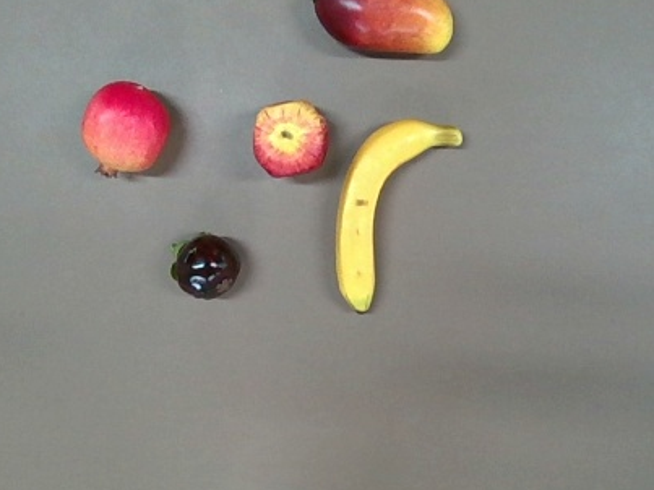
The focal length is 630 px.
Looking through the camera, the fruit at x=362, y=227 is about 0.578 metres away.
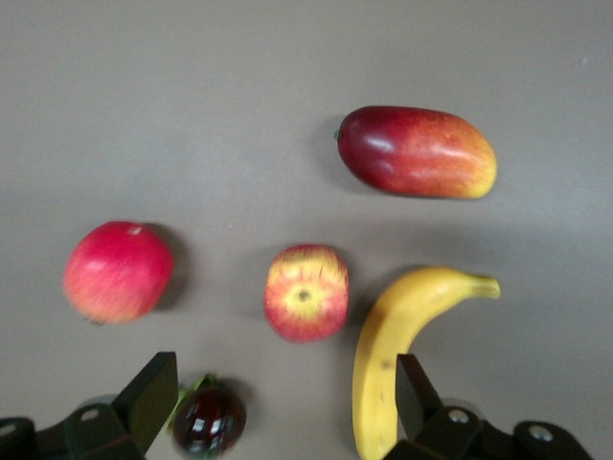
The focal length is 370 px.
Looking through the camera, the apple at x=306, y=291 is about 0.264 metres away.
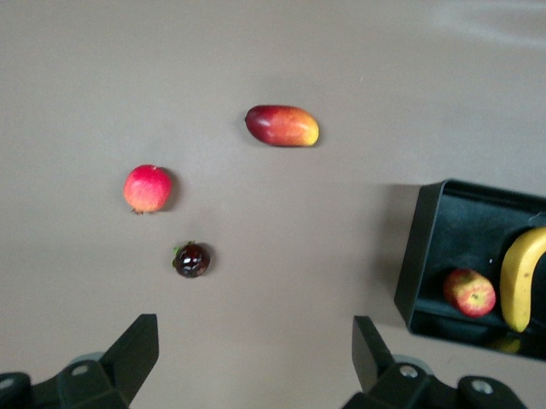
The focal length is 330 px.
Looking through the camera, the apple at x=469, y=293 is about 0.520 metres away.
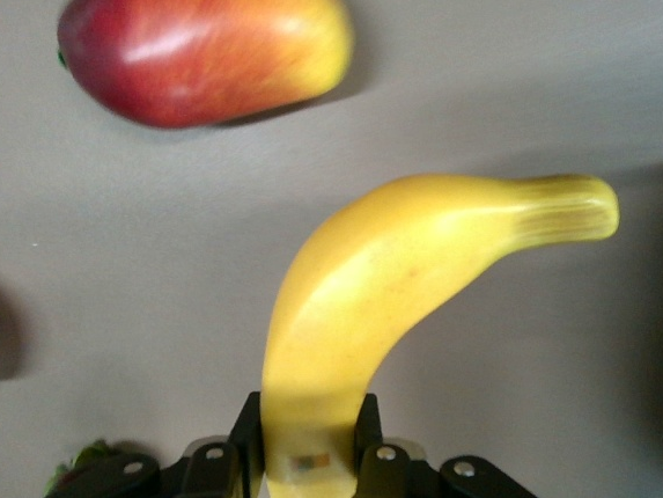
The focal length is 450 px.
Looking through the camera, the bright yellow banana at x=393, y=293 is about 0.120 metres away.
